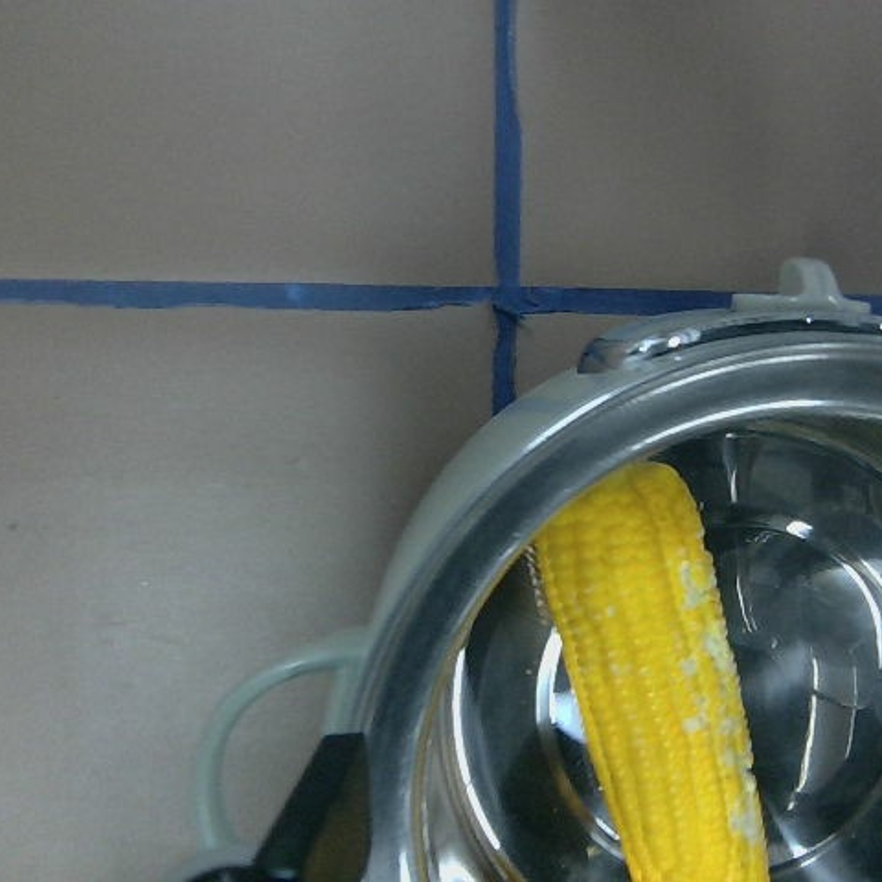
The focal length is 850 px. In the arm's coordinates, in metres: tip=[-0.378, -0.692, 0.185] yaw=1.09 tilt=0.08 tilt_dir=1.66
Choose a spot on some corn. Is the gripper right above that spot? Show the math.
Corn: pixel (629, 583)
Going straight down, the gripper lands at: (574, 618)
Offset right in the picture ≈ 0.015 m
Offset up in the picture ≈ 0.011 m
Picture right, in the arm's axes = (cos(yaw), sin(yaw)) = (cos(1.09), sin(1.09)) = (0.462, 0.887)
Picture up, in the arm's axes = (-sin(yaw), cos(yaw)) = (-0.887, 0.462)
Move = offset right × picture right + offset up × picture up = 0.015 × (0.462, 0.887) + 0.011 × (-0.887, 0.462) = (-0.003, 0.018) m
Goal = tip + move = (-0.378, -0.692) + (-0.003, 0.018) = (-0.381, -0.674) m
Distance to move = √((-0.003)² + 0.018²) = 0.018 m
Lined up (within 0.02 m)? 0.018 < 0.02, so yes
